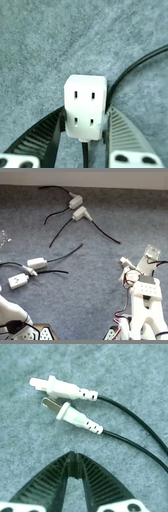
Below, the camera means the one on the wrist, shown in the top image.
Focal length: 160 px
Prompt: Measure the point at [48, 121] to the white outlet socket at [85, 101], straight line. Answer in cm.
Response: about 2.9 cm

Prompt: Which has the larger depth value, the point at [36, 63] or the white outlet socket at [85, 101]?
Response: the point at [36, 63]

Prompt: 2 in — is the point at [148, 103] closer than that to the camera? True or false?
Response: false

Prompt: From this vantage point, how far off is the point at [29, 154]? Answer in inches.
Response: about 3.0 in

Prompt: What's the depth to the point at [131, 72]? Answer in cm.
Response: about 11.1 cm

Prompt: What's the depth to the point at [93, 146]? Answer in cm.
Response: about 14.5 cm

